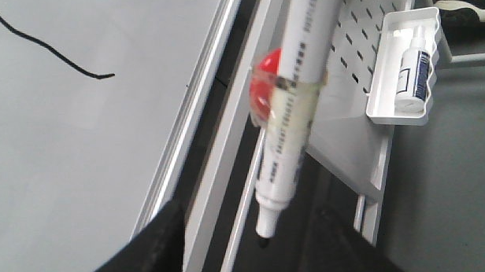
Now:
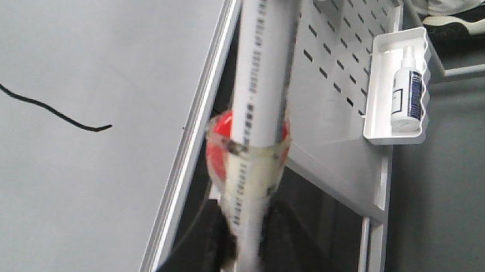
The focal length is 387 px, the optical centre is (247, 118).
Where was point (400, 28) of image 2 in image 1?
[412, 8]
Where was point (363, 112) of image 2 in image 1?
[367, 90]
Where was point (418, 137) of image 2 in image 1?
[421, 119]
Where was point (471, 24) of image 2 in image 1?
[482, 11]
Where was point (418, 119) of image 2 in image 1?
[423, 100]
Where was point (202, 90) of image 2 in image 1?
[207, 51]
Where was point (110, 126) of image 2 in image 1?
[113, 75]
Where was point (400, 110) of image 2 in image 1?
[405, 90]
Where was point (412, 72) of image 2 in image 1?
[420, 52]
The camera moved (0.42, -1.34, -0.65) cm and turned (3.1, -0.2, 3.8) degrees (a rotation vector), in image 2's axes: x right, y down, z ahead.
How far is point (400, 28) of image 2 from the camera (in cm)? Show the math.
Match in image 1: (412, 8)
Lens distortion: small
Corrected for the turn = (412, 8) rotated by (-3.1, 0.2, -3.8) degrees = (404, 20)
Shift in y = 20 - 28 = -8 px, too small to triangulate
Depth ≈ 76.4 cm
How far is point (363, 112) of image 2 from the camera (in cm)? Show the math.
Match in image 1: (367, 90)
Lens distortion: small
Corrected for the turn = (367, 90) rotated by (-3.1, 0.2, -3.8) degrees = (367, 103)
Shift in y = 103 - 112 = -9 px, too small to triangulate
Depth ≈ 61.8 cm
